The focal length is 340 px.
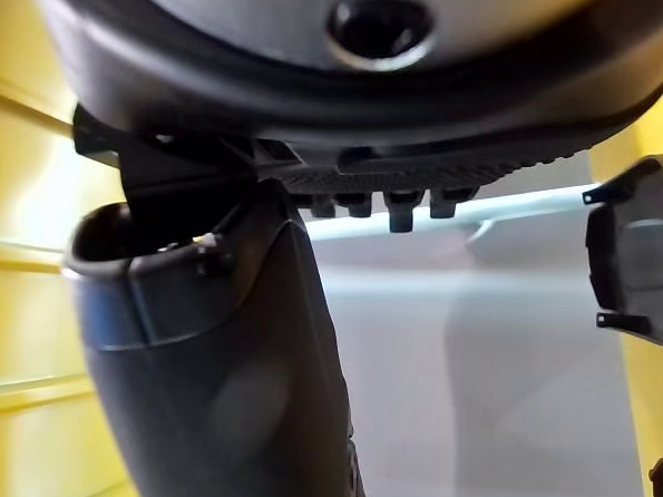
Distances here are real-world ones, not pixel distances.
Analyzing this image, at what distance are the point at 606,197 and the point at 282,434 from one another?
0.126m

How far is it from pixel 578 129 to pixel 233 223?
66mm

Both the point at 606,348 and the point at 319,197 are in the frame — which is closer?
the point at 319,197

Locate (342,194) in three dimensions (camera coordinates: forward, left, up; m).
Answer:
(0.097, -0.003, 0.016)

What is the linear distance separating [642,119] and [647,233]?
0.066 metres

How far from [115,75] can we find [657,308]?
0.169 m

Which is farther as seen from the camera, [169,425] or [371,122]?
[169,425]

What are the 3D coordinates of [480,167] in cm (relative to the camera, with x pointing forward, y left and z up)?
(6.8, -3.1, 1.7)

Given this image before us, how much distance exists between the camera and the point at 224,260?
2.32 inches

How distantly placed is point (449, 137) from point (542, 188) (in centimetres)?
15.4

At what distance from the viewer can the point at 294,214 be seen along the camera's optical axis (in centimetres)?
7.9

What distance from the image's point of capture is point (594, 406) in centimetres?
18.4

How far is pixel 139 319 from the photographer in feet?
0.220

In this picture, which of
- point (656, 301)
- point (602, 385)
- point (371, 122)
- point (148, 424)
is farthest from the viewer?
point (602, 385)

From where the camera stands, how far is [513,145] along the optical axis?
6.1 centimetres

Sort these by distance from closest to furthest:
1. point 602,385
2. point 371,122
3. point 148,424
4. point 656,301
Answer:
point 371,122
point 148,424
point 656,301
point 602,385

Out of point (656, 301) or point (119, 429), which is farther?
point (656, 301)

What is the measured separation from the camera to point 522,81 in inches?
2.04

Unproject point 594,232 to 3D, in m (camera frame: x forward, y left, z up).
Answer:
(0.123, -0.099, 0.006)

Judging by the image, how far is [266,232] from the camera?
71mm

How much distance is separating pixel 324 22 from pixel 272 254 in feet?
0.143

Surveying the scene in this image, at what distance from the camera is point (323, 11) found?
48 mm

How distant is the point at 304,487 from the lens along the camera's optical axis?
0.083 m
